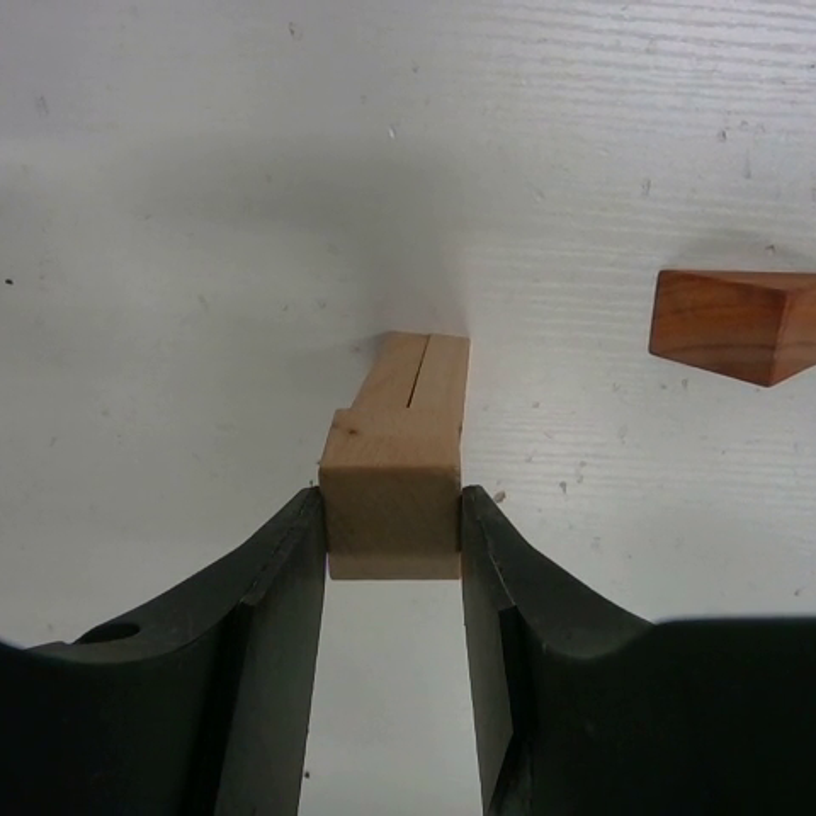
Q1. Robot, how far forward along the gripper's axis is the reddish-brown wooden block at [752, 327] from your fingertips, in centimeters? A rough figure will do. Spell it out.
A1. seven centimetres

Q2. Measure the sideways offset of the reddish-brown wooden block at [752, 327] from the jaws. (Unit: centimeters) A rough figure will do. Spell it out.
A2. right by eleven centimetres

